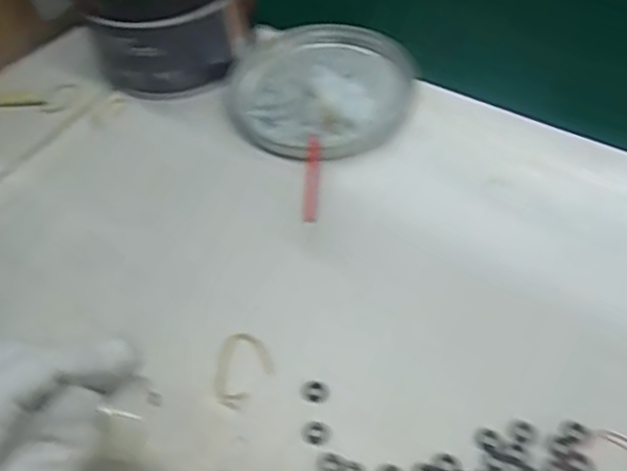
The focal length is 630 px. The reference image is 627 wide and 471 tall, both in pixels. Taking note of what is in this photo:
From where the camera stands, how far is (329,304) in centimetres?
34.8

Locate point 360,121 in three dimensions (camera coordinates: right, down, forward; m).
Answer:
(0.031, -0.076, 0.418)

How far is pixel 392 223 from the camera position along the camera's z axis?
0.38 meters

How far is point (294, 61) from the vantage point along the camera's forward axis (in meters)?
0.47

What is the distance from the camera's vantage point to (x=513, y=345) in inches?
12.78

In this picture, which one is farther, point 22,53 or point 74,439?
point 22,53

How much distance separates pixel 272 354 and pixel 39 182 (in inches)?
7.89

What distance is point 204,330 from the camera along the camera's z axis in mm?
340

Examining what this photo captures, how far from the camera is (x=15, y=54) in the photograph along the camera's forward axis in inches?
19.39

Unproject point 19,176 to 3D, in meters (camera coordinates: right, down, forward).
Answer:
(-0.194, -0.039, 0.412)

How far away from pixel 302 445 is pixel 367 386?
1.72 inches

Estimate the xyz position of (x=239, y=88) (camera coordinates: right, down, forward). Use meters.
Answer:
(-0.054, -0.106, 0.452)

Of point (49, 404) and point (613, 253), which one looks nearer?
point (49, 404)

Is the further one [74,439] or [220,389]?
[220,389]

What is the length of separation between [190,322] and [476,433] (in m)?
0.16

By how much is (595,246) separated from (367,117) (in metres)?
0.17

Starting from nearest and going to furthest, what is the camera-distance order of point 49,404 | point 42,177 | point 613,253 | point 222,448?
point 49,404 < point 222,448 < point 613,253 < point 42,177

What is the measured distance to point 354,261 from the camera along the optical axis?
36.4 cm

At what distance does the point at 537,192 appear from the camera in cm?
38.2

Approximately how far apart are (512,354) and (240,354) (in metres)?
0.14

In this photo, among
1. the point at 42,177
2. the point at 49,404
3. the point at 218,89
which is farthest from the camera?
the point at 218,89

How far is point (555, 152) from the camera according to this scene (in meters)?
0.40

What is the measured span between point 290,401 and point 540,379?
0.403ft
